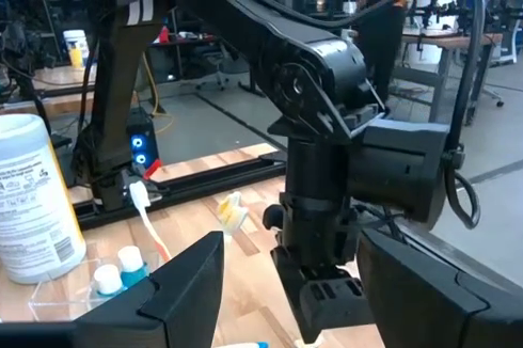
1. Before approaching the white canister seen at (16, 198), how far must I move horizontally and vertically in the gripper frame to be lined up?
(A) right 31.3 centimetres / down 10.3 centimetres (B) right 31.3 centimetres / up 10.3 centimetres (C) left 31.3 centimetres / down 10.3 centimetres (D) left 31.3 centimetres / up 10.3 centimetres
(C) left 31.3 centimetres / down 10.3 centimetres
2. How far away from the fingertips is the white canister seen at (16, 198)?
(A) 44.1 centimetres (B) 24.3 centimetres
(A) 44.1 centimetres
